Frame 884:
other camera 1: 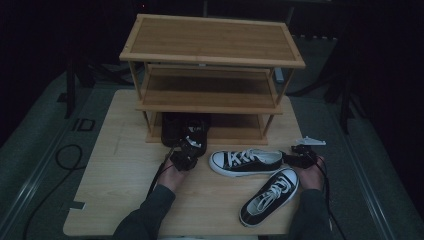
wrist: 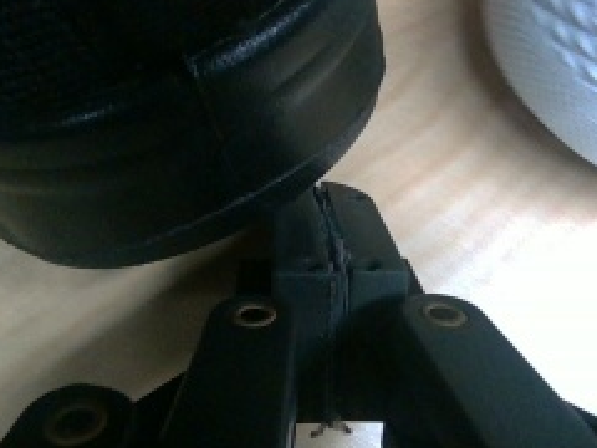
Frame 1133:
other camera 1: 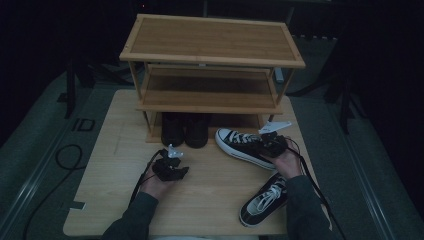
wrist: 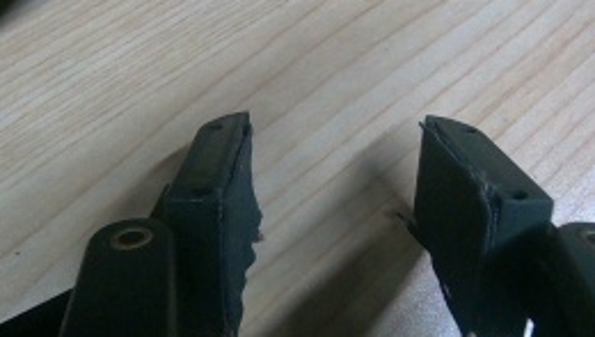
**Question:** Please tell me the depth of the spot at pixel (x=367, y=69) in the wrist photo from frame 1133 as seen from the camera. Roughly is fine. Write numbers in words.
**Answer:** twelve centimetres

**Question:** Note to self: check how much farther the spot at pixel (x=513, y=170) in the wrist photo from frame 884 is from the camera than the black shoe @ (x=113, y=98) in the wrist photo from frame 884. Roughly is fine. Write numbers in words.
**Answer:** six centimetres

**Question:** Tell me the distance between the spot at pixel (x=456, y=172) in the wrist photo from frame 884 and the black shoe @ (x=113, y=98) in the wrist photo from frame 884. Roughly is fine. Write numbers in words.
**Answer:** eight centimetres

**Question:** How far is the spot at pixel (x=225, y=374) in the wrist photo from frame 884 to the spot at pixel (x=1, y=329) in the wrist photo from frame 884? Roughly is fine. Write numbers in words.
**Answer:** seven centimetres

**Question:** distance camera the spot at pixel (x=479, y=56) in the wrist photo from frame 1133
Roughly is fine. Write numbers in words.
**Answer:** thirteen centimetres

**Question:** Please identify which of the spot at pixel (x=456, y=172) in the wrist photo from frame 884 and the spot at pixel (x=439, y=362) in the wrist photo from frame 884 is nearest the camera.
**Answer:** the spot at pixel (x=439, y=362) in the wrist photo from frame 884

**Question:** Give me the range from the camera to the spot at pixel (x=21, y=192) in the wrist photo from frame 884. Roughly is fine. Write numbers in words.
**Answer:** six centimetres

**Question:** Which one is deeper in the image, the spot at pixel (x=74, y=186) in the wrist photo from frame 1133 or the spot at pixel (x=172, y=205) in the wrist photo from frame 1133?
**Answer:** the spot at pixel (x=74, y=186) in the wrist photo from frame 1133

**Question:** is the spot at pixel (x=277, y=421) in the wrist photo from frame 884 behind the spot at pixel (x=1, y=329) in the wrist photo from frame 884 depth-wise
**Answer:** no

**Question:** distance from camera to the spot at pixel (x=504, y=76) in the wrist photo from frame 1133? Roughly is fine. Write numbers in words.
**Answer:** thirteen centimetres

